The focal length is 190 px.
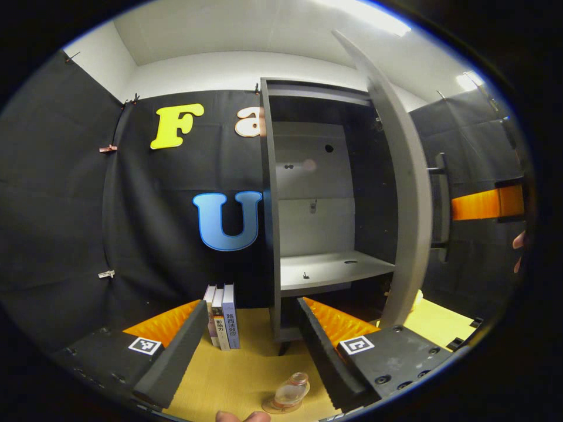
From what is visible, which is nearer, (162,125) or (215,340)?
(215,340)

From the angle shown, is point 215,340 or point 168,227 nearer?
point 215,340

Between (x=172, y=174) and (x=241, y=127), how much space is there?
0.441 metres

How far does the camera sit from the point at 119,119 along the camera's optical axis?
64.5cm

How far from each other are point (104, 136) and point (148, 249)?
2.408 ft

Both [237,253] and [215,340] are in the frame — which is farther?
[237,253]

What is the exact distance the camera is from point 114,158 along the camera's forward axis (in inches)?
25.25

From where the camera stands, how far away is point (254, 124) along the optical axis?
34.51 inches

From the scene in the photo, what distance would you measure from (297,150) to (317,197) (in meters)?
0.226

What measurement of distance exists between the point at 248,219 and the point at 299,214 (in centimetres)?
24.6

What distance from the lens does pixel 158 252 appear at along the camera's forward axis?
73.7 cm

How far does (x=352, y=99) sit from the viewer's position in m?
0.474

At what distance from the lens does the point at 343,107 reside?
0.528 m

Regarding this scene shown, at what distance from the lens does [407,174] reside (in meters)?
0.412

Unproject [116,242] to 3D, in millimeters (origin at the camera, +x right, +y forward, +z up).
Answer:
(-796, 641, -177)

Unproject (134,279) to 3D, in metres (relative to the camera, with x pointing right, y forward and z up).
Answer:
(-0.725, 0.671, -0.405)

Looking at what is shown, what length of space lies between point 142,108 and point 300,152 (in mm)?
951

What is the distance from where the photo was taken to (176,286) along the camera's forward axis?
757mm

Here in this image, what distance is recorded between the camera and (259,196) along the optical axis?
0.834 metres

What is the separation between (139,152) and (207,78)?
68.3 centimetres

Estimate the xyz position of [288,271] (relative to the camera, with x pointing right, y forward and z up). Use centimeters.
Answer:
(2.5, 53.9, -20.4)
